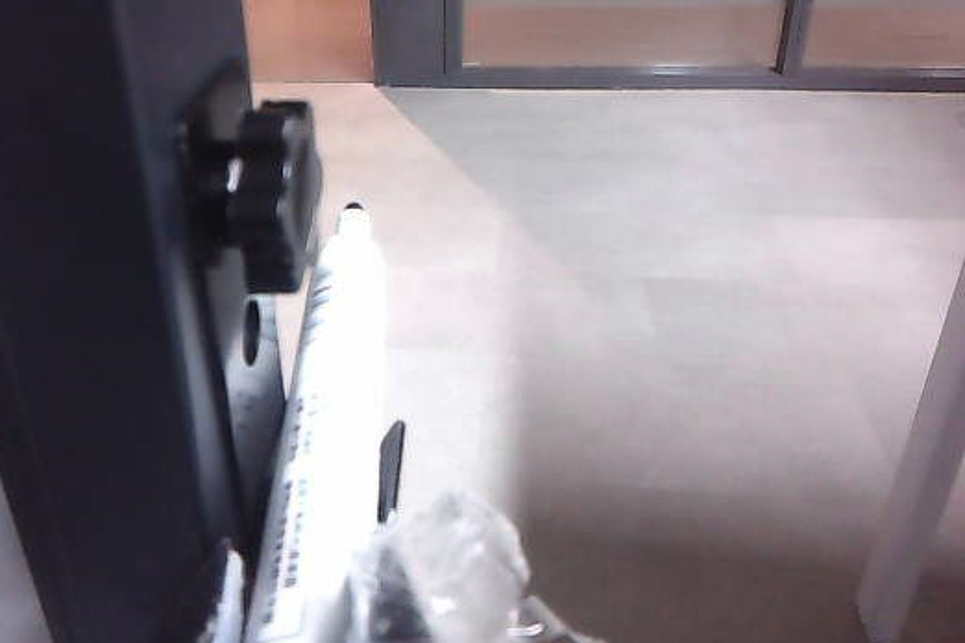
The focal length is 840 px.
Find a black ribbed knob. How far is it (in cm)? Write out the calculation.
Position in the image: (272, 200)
Edge pixels: (262, 290), (285, 101)
Apparent size = √((285 − 262)² + (290 − 101)²) = 190 px
Actual size ≈ 2.3 cm
Depth = focal length × actual size / apparent size = 840 × 2.3 / 190 = 10.2 cm
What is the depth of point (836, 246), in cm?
182.6
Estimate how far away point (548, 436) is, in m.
1.341
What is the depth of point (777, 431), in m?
1.331
